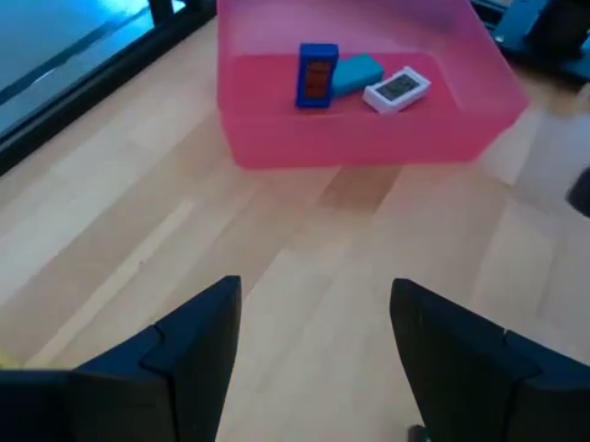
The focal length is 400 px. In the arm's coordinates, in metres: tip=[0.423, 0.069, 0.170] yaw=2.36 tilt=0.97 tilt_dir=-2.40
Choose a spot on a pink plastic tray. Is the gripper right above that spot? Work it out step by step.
Pink plastic tray: pixel (423, 34)
Where the gripper would land: (275, 412)
Offset right in the picture ≈ 0.163 m
Offset up in the picture ≈ 0.387 m
Picture right, in the arm's axes = (cos(yaw), sin(yaw)) = (cos(2.36), sin(2.36)) = (-0.710, 0.704)
Picture up, in the arm's axes = (-sin(yaw), cos(yaw)) = (-0.704, -0.710)
Move = offset right × picture right + offset up × picture up = 0.163 × (-0.710, 0.704) + 0.387 × (-0.704, -0.710) = (-0.388, -0.160) m
Target = tip + move = (0.423, 0.069) + (-0.388, -0.160) = (0.035, -0.091) m
Distance to move = √((-0.388)² + (-0.160)²) = 0.420 m
Lined up (within 0.02 m)? 0.420 ≥ 0.02, so no
